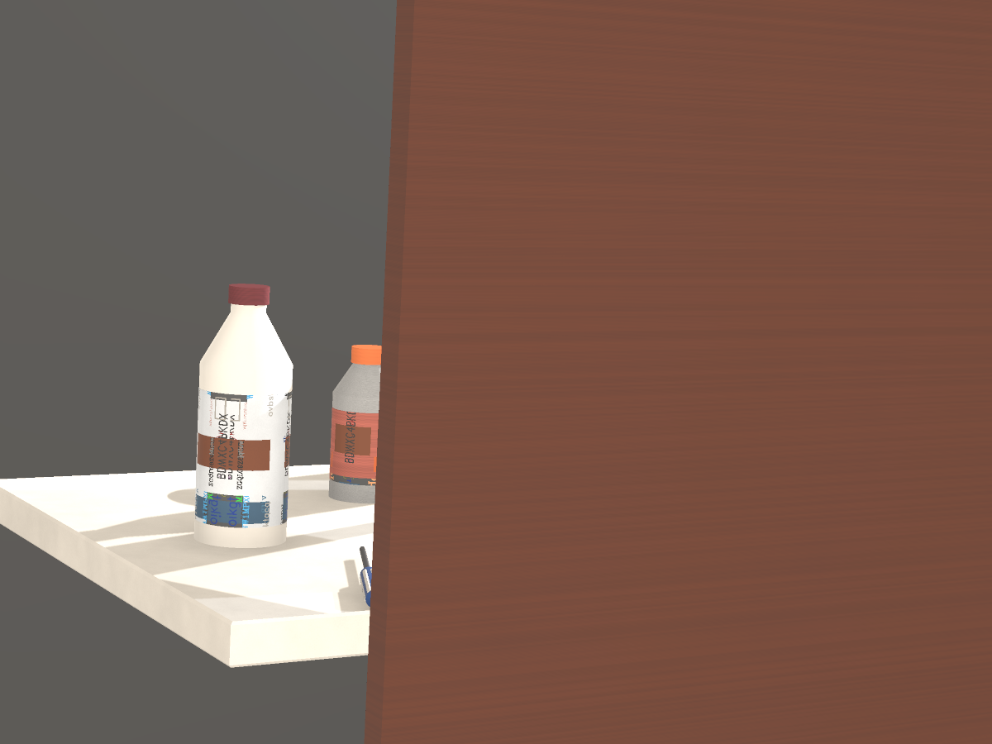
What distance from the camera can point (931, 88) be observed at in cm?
135.9

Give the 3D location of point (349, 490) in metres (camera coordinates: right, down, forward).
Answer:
(-0.120, 0.097, 1.850)

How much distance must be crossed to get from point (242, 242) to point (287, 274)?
0.060 metres

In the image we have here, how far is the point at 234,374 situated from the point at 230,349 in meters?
0.020

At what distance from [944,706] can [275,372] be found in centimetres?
53.6

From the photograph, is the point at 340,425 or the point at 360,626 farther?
the point at 340,425

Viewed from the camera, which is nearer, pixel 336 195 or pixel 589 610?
pixel 589 610

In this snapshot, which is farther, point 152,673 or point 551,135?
point 152,673

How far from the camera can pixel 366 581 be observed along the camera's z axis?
4.966 feet

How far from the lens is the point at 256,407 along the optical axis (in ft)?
5.388

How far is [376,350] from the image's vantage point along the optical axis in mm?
1848

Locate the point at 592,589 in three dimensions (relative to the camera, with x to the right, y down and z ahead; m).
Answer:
(0.055, 0.124, 1.286)

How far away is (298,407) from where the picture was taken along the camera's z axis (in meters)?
2.336

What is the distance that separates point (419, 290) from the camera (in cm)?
120.4

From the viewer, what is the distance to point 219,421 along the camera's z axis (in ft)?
5.397

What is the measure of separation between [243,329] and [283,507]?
0.136 metres

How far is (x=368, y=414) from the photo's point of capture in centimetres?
184.0
